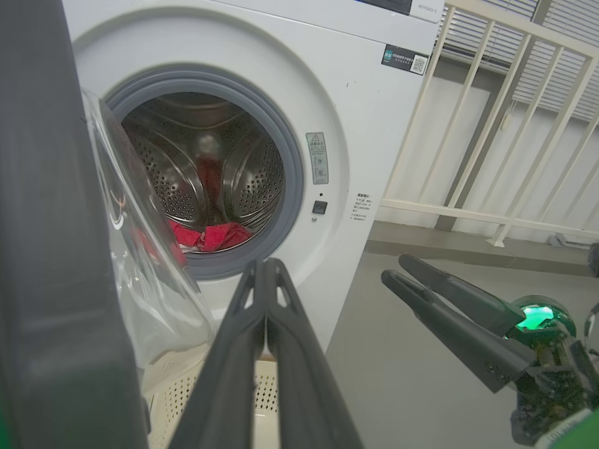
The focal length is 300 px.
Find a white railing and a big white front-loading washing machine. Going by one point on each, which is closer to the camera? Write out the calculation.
White railing: at (537, 223), depth: about 153.1 cm
Big white front-loading washing machine: at (312, 64), depth: about 39.0 cm
Comparison: 39.0 < 153.1
Closer: big white front-loading washing machine
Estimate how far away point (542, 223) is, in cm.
153.3
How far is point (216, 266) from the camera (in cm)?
52.4
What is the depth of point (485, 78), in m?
1.32
